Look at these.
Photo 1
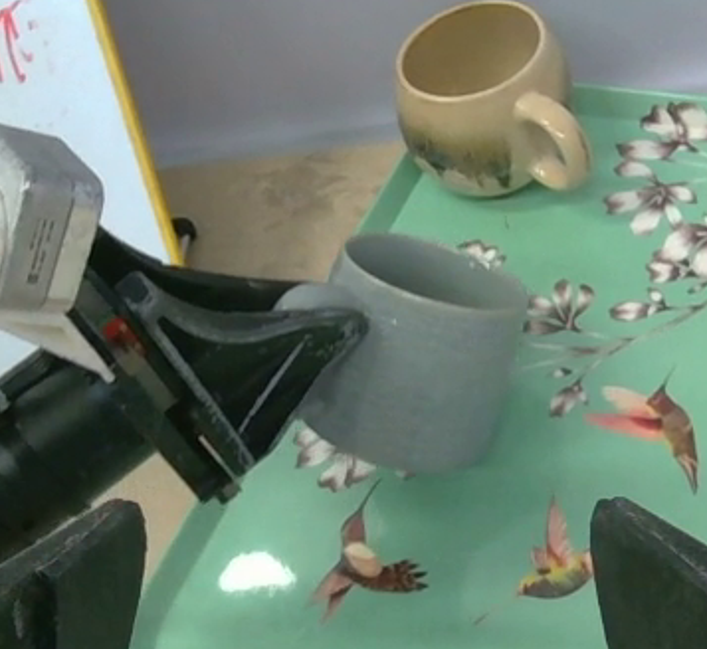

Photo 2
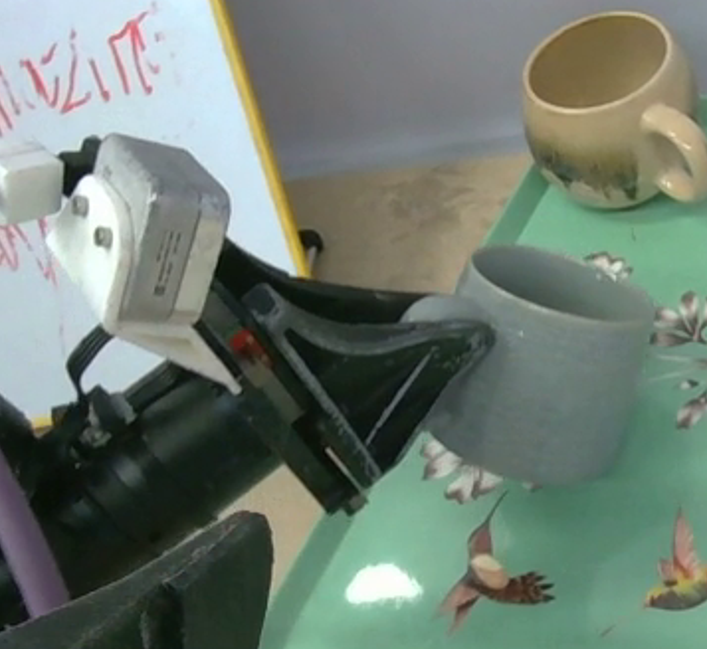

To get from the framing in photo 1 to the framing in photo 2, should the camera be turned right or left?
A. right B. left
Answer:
B
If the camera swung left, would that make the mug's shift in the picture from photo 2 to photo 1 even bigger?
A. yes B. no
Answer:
B
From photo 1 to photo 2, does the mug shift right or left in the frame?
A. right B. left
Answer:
A
